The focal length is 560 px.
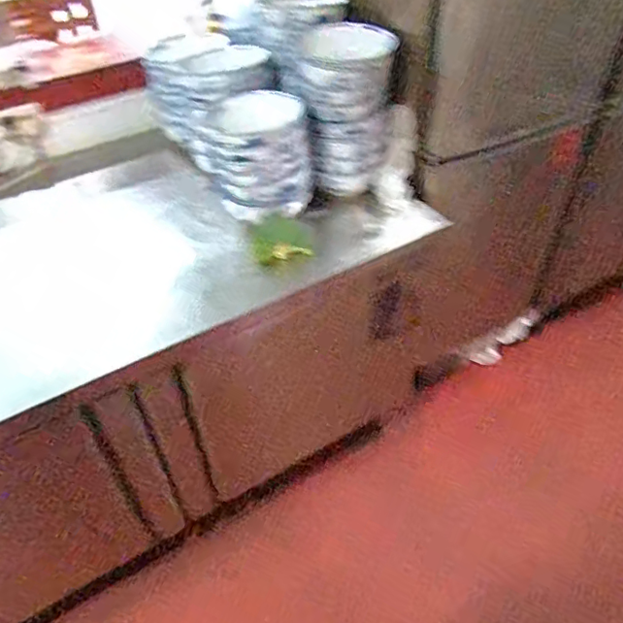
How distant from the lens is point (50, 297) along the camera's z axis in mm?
1315

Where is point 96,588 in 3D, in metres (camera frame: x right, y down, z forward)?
(-0.430, 0.555, 1.117)

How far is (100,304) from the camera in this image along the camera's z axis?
1.40 meters

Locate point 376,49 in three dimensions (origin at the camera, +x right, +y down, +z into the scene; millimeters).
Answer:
(133, -537, 1147)

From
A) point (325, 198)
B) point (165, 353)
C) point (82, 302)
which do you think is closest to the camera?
point (165, 353)

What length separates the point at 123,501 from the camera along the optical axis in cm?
111.2

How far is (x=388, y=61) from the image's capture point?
1115 millimetres

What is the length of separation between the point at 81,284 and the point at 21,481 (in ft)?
1.73

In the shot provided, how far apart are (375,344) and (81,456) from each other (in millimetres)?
698

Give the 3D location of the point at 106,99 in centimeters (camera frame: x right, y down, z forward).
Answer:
(-52.6, -54.4, 143.1)

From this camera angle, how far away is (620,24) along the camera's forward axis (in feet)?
4.44

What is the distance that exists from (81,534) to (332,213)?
2.731 ft

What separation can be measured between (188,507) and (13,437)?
0.39m

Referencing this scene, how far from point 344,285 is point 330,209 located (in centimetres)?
18.1

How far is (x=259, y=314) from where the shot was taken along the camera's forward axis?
1156 mm

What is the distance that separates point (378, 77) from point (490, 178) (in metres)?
0.41

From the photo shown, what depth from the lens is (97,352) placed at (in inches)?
55.62

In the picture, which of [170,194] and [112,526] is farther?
[170,194]

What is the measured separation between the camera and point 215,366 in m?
1.12

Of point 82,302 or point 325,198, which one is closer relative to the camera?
point 325,198

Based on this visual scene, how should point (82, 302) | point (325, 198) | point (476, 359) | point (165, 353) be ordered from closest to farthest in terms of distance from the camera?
point (165, 353), point (325, 198), point (82, 302), point (476, 359)

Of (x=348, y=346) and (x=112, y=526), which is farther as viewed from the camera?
(x=348, y=346)

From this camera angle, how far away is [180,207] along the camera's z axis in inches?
54.42
